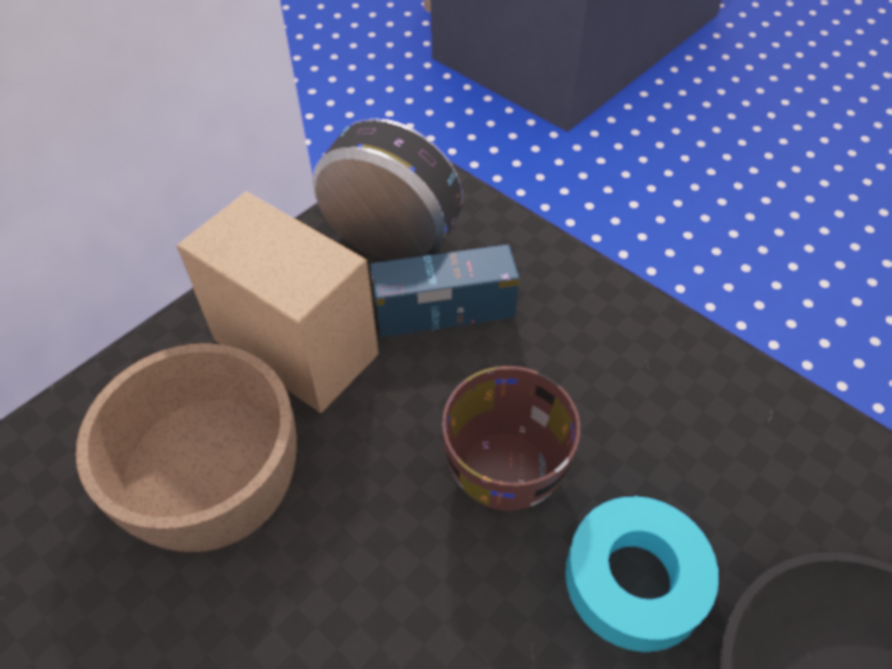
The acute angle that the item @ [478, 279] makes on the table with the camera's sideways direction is 10°.
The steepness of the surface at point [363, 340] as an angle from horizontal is 90°.
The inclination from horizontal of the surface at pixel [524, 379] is 88°.
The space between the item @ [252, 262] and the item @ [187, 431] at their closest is 1.1 cm.
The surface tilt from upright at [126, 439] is 12°.
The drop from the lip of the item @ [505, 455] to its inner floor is 4.6 cm.
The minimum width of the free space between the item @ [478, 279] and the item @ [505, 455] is 6.5 cm.
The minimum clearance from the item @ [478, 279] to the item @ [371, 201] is 1.1 cm.
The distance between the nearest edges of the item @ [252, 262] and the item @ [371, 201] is 4.5 cm.
